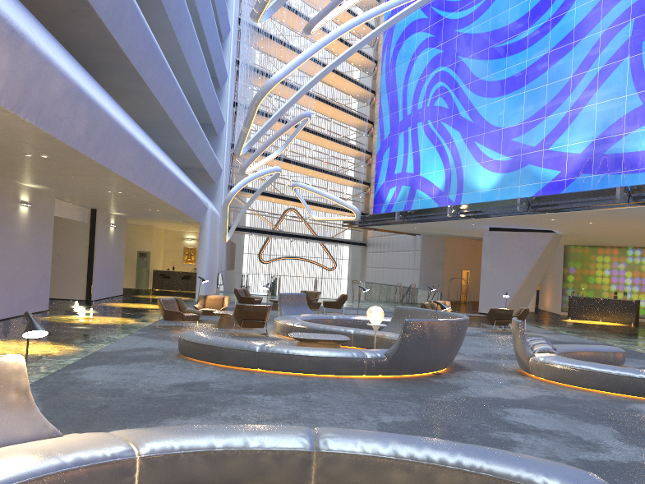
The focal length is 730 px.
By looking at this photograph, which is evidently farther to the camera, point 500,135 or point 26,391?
point 500,135

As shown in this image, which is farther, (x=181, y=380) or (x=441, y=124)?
(x=441, y=124)

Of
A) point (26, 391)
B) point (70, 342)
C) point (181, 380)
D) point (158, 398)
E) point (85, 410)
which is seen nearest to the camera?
point (26, 391)

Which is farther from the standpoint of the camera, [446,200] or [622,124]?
[446,200]

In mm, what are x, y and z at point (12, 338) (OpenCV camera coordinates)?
(-6092, 1906, 14142)

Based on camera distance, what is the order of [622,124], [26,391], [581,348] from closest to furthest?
[26,391] < [581,348] < [622,124]

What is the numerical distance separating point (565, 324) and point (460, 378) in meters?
18.8

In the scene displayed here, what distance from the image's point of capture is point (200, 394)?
947cm

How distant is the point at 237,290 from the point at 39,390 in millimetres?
18410

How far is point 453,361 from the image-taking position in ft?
48.1

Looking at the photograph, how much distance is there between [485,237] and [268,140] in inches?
457

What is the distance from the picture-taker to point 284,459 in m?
5.52

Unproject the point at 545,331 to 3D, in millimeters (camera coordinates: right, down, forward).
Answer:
(7591, 3060, 24941)

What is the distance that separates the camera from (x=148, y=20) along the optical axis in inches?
905

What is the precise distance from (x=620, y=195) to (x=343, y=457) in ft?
61.7

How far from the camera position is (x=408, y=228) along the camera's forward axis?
41.1m

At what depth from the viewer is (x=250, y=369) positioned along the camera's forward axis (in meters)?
11.9

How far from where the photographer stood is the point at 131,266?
39.3 meters

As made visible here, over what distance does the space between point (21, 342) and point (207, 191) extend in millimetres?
26416

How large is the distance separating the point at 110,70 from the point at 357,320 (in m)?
9.62

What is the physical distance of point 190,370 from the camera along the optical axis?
11.5 m

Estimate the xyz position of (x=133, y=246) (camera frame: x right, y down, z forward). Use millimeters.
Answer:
(-10274, 226, 39369)

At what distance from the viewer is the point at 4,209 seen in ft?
57.6
